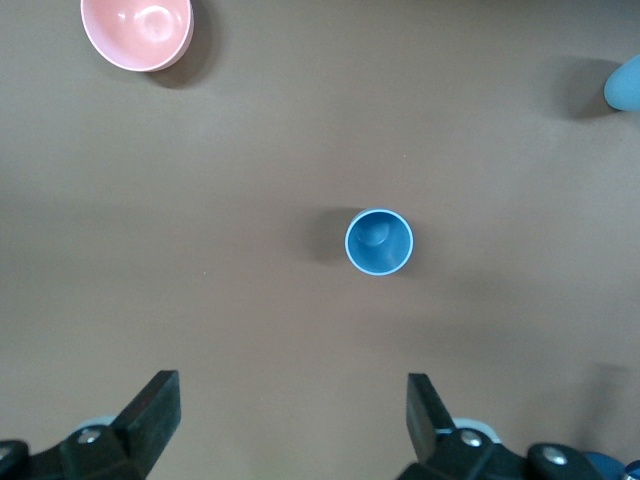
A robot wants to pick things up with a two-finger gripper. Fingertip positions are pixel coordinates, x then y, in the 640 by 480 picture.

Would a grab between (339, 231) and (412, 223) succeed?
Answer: Yes

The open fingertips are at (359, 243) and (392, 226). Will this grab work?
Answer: No

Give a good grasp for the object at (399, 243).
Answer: [[344, 249], [408, 219]]

